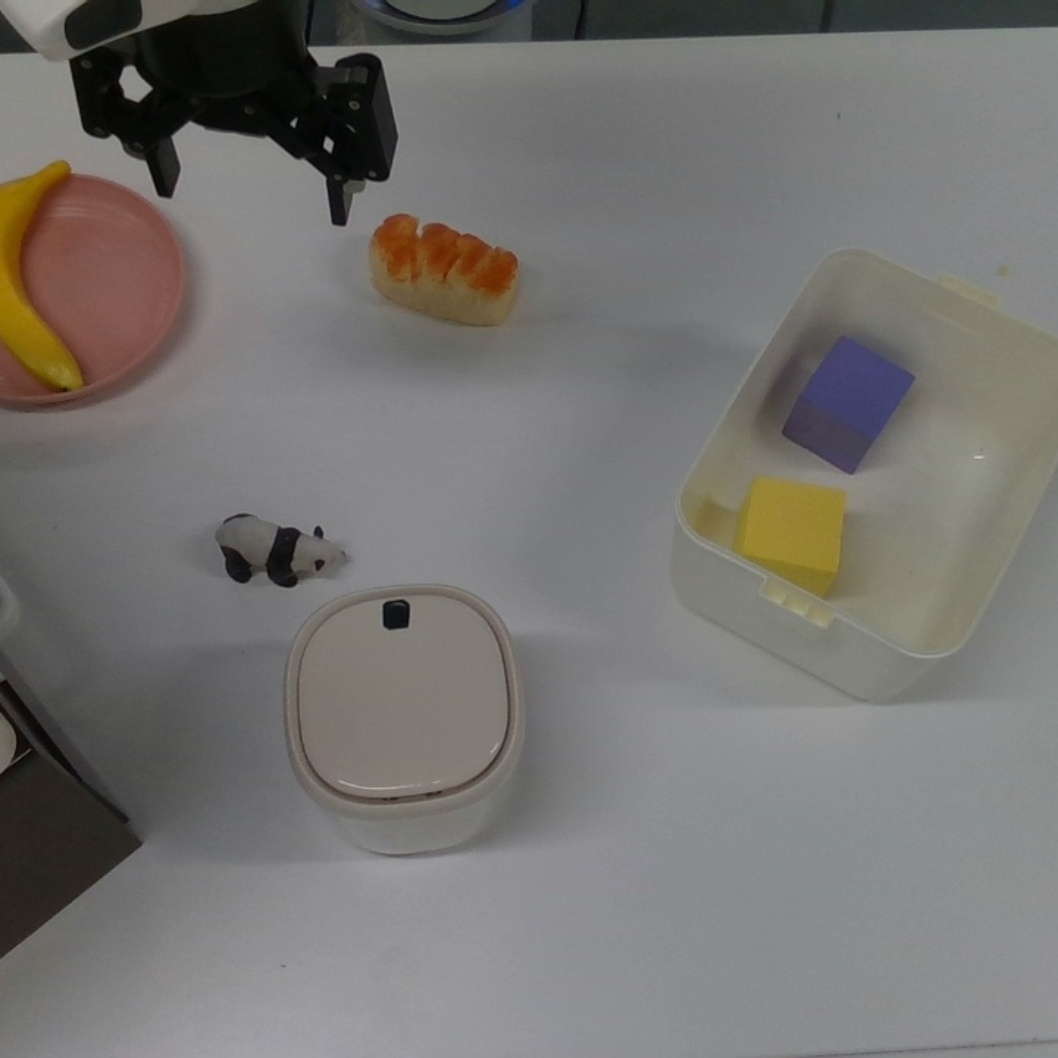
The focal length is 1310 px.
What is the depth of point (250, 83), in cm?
57.5
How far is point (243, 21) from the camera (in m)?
0.544
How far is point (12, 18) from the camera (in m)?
0.496
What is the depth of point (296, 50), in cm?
58.8
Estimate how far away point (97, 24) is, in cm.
50.6
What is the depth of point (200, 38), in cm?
54.6
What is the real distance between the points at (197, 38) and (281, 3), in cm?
3.9
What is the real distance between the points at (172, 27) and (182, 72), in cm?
2.7
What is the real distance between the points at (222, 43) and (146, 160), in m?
0.144
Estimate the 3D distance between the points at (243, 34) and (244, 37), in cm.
0.3
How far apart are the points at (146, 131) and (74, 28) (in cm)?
14.3
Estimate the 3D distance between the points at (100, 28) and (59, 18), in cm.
1.8
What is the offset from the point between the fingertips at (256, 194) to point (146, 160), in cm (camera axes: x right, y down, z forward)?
-5.2, -1.2, -2.2
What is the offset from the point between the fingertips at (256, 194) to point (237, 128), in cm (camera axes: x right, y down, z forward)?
0.5, -1.6, -6.4
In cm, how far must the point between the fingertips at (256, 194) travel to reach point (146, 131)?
7.0
